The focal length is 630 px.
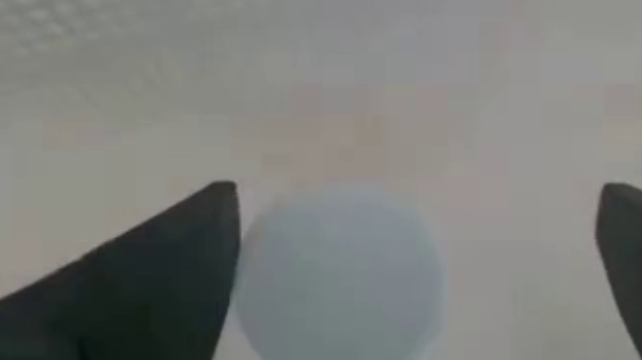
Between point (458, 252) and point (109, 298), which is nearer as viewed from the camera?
point (109, 298)

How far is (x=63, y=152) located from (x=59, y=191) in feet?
0.037

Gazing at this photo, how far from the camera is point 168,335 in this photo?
0.271ft

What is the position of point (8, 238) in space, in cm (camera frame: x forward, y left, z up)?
(18.0, 8.6, -1.6)

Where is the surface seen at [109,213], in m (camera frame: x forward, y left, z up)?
(0.178, 0.058, -0.009)

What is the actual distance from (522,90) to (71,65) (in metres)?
0.133

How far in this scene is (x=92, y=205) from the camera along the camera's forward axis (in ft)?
0.587

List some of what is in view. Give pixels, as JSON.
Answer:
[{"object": "small round white-topped pill bottle", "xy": [337, 292]}]

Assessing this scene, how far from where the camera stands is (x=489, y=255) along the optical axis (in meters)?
0.161

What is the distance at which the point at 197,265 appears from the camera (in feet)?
0.298

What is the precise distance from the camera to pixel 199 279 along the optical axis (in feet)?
0.302

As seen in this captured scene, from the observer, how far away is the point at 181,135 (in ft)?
0.593

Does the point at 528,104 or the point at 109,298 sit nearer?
the point at 109,298

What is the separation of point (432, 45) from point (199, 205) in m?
0.102

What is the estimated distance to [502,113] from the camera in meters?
0.171

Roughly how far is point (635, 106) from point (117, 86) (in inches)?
5.81

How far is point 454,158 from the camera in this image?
16.9cm
